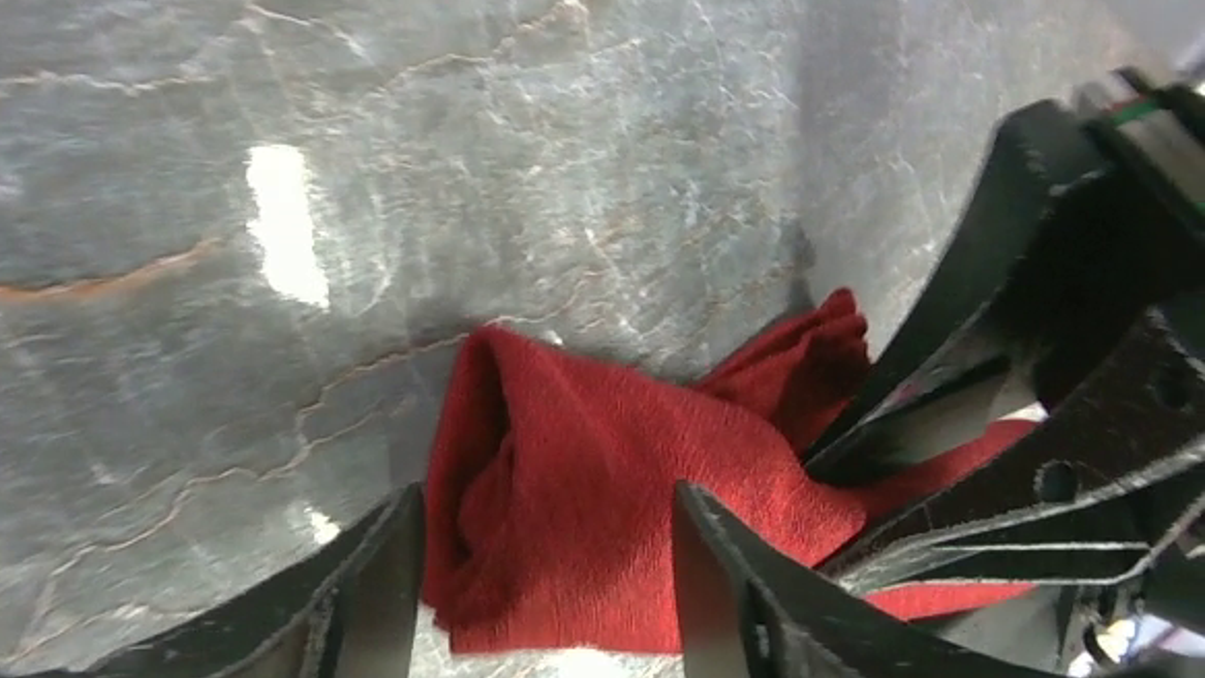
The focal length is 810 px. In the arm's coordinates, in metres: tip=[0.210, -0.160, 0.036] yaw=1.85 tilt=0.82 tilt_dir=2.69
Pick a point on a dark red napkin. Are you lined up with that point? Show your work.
Dark red napkin: at (565, 451)
Spot straight below the gripper: (524, 492)
Error right in the image ~ 0.010 m
Error up in the image ~ 0.006 m
Image right, in the arm's axes = (cos(yaw), sin(yaw)) = (cos(1.85), sin(1.85)) = (-0.276, 0.961)
Image up, in the arm's axes = (-sin(yaw), cos(yaw)) = (-0.961, -0.276)
Move = error right * image right + error up * image up = 0.010 * (-0.276, 0.961) + 0.006 * (-0.961, -0.276) = (-0.009, 0.008) m
Target = tip + move = (0.210, -0.160) + (-0.009, 0.008) = (0.201, -0.152) m
Length of the move = sqrt((-0.009)**2 + 0.008**2) = 0.012 m
Lined up (within 0.02 m)? 0.012 < 0.02, so yes
